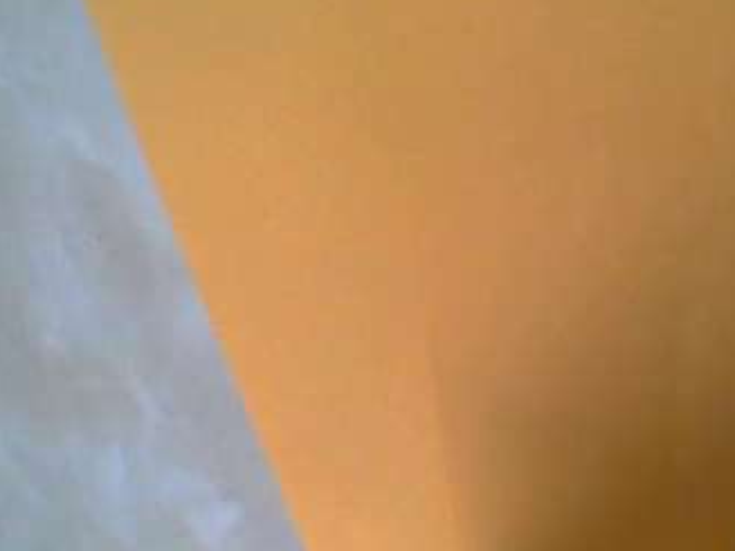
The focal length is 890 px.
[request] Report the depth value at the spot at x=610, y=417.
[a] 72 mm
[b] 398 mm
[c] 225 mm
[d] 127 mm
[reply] [a]
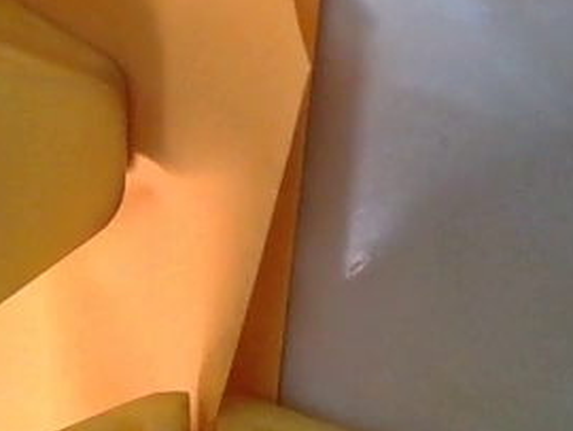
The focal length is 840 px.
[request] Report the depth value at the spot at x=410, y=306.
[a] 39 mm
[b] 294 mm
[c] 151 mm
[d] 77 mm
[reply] [d]
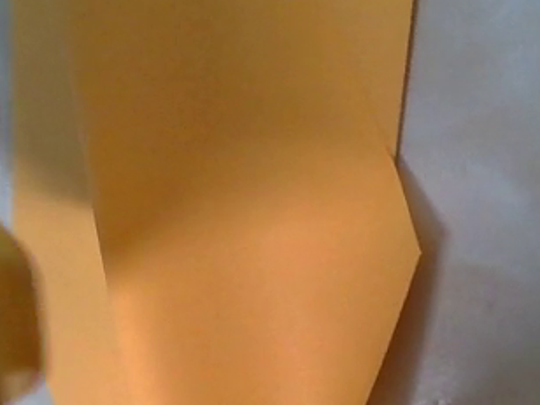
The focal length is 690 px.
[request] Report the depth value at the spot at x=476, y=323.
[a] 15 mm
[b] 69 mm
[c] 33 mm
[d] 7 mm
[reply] [b]
